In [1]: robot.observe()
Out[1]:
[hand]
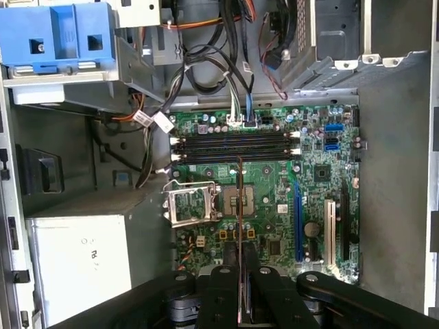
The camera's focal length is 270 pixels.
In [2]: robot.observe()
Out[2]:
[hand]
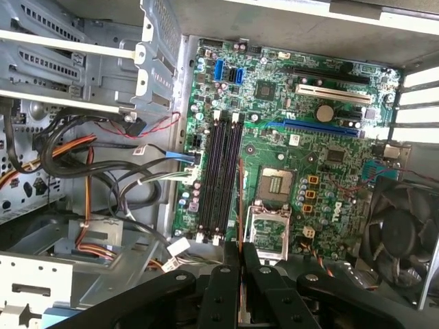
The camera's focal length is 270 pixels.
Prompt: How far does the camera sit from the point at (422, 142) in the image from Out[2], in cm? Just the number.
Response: 27.5

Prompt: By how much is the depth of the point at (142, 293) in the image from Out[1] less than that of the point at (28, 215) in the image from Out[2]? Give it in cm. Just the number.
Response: 18.3

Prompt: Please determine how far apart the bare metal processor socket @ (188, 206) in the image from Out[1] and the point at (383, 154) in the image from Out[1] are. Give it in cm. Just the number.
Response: 24.2

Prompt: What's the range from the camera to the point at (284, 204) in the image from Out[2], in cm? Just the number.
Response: 33.8

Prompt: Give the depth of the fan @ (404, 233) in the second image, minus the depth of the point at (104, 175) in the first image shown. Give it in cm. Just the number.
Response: -13.5

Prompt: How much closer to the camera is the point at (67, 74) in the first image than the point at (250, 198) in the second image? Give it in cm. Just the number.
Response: 13.4

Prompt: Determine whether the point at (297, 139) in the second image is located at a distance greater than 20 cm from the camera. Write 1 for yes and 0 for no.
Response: 1

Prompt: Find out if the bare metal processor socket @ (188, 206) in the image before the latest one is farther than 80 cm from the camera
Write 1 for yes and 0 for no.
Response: 0

